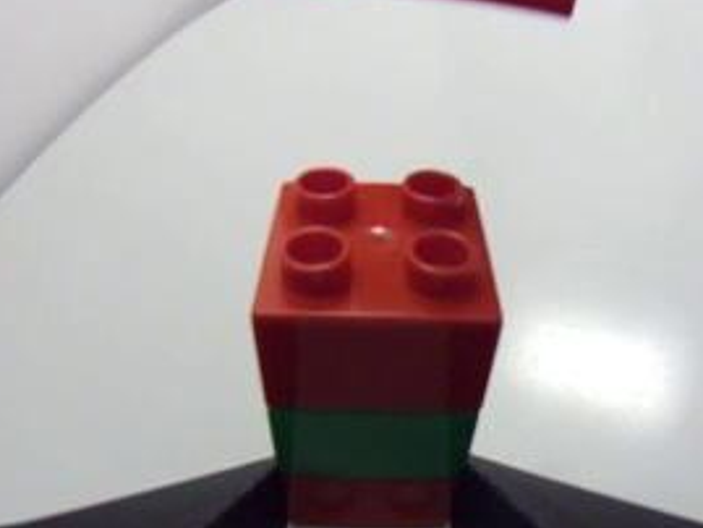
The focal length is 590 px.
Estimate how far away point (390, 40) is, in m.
0.535
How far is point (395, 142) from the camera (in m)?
0.433
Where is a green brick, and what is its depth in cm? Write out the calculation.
Location: (377, 445)
Opposite edges: (272, 441), (468, 447)
Size in pixels = sqrt((468 - 272)^2 + (447 - 441)^2) = 196 px
Real size ≈ 3.1 cm
Depth = focal length * real size / size in pixels = 590 * 3.1 / 196 = 9.3 cm
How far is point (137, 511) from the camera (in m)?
0.066
